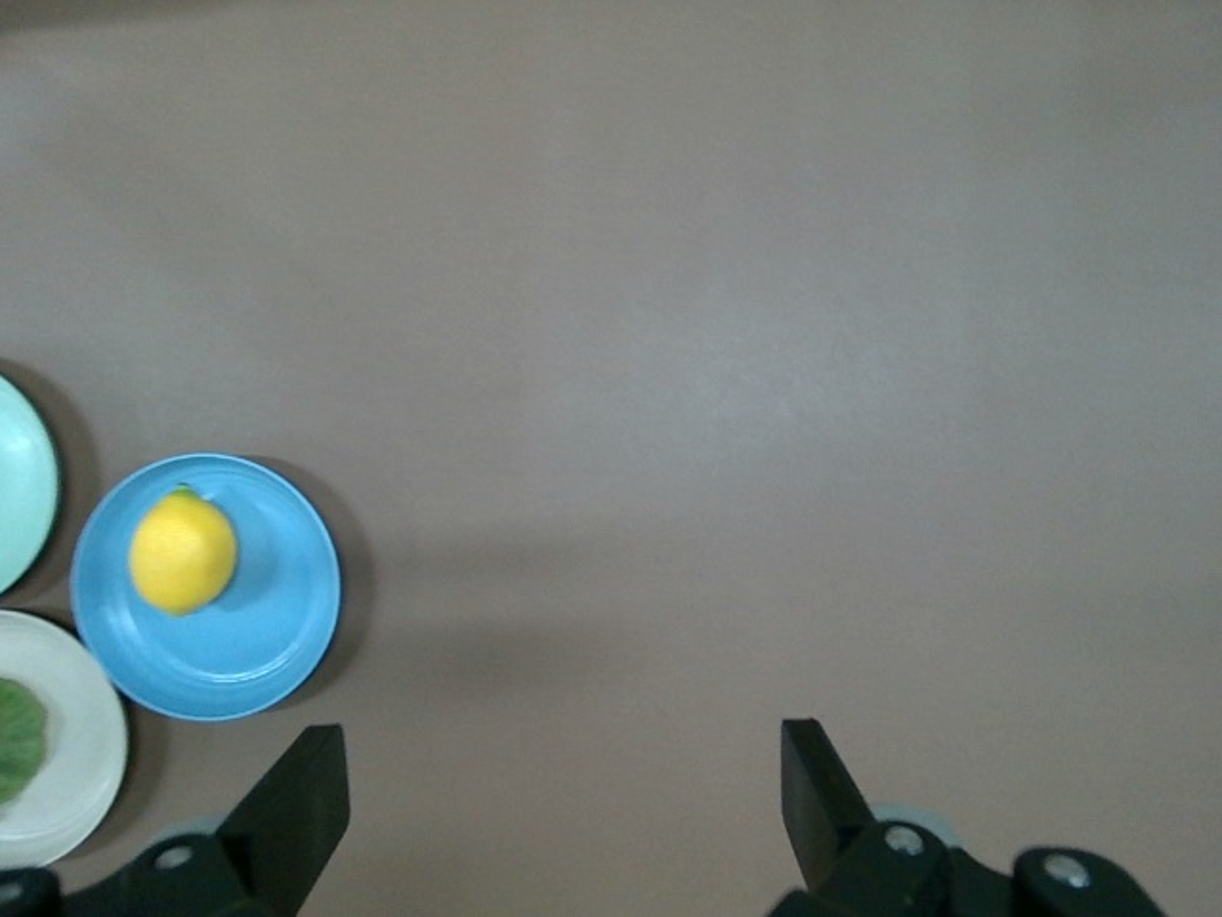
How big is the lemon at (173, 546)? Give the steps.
Real size ≈ 7.3 cm
Endpoints: (145, 518), (221, 593)
Size in the image = √((221 − 145)² + (593 − 518)²) = 107 px
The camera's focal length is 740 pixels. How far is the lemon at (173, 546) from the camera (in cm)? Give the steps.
Depth = focal length × real size / size in the image = 740 × 7.3 / 107 = 50.5 cm
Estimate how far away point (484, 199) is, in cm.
55.8
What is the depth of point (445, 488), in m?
0.563
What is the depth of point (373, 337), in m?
0.562
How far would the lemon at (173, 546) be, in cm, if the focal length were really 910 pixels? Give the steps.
Depth = focal length × real size / size in the image = 910 × 7.3 / 107 = 62.1 cm
